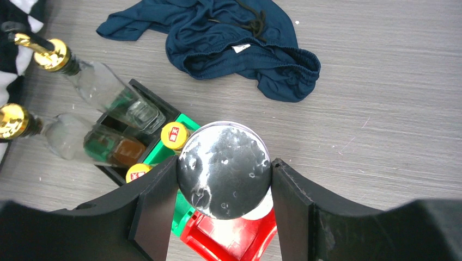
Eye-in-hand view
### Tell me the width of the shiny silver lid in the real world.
Best guess: 54 millimeters.

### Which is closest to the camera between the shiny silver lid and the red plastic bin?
That's the shiny silver lid.

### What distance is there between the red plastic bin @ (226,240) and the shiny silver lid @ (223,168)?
roughly 347 millimeters

